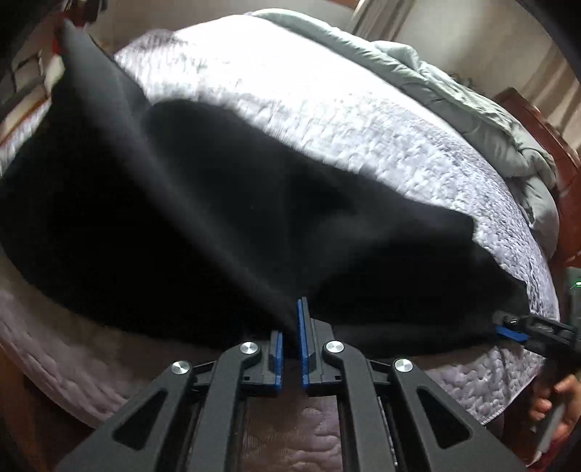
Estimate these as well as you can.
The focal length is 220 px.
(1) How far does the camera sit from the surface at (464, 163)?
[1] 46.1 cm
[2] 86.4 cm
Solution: 1
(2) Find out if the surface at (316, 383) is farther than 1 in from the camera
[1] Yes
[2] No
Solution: 1
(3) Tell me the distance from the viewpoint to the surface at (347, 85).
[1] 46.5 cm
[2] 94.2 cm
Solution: 1
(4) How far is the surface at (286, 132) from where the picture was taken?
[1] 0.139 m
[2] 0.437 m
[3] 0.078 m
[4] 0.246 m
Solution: 4
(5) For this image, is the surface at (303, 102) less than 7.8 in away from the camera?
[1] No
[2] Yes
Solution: 1
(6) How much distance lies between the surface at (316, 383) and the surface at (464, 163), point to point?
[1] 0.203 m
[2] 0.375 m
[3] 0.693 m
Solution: 3
